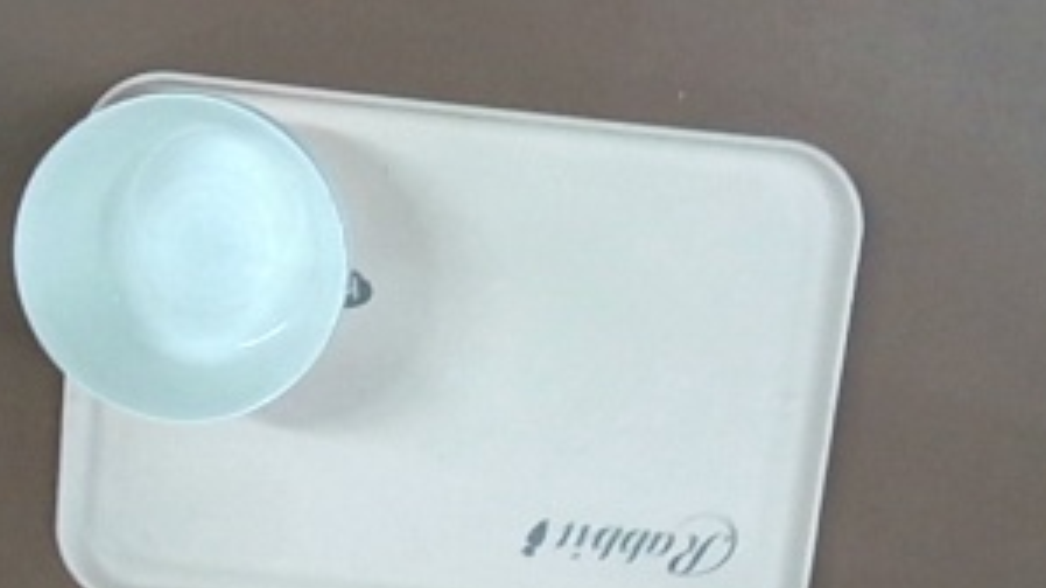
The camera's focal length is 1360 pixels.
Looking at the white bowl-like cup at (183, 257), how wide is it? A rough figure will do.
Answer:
12 cm
